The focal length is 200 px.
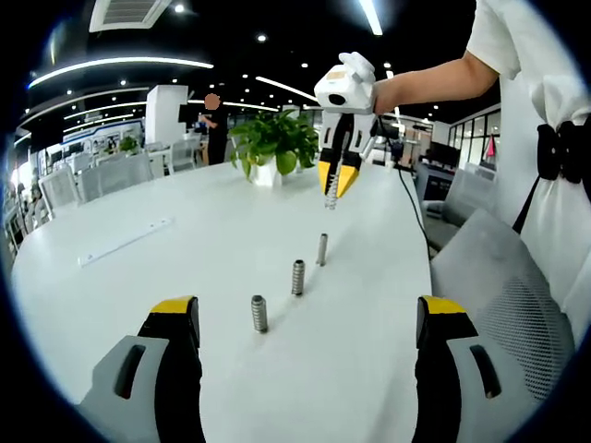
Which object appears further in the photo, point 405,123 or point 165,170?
point 405,123

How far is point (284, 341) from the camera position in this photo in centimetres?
19.1

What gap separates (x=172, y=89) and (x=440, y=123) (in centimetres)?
796.7

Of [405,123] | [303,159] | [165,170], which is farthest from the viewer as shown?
[405,123]

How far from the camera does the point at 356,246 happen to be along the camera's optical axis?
39.6 centimetres

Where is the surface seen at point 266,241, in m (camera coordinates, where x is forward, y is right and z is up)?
(0.389, -0.076, -0.048)

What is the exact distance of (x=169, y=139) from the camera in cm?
420.9

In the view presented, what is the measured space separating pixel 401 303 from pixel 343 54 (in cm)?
36.1

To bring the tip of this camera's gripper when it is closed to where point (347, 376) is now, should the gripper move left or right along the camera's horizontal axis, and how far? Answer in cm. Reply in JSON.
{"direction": "right", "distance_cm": 4.2}

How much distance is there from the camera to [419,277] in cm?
30.8

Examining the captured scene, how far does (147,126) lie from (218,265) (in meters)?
6.194

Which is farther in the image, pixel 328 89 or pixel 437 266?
pixel 437 266

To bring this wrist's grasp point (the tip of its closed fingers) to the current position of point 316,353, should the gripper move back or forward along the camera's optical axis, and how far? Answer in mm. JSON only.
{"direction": "forward", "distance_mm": 63}

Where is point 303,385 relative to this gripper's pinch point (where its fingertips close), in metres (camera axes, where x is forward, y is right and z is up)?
(0.026, -0.004, -0.107)

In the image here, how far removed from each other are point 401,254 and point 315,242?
18.8 cm

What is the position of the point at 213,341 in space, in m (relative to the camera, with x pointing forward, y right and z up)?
(0.175, -0.104, -0.141)

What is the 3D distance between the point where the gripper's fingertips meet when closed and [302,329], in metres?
0.121

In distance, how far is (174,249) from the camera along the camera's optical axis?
1.052 ft

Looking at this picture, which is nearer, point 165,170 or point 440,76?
point 440,76

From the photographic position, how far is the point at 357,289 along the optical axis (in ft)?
0.922

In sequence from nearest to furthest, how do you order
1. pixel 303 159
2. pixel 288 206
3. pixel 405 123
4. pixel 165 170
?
pixel 288 206
pixel 303 159
pixel 165 170
pixel 405 123

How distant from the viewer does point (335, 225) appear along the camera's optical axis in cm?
48.1

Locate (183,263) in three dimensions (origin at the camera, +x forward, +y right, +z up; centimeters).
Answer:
(28.8, -21.1, -8.0)

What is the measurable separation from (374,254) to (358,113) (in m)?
0.265

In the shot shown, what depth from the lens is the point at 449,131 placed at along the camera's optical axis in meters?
4.367

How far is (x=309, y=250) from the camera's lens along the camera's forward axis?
373mm
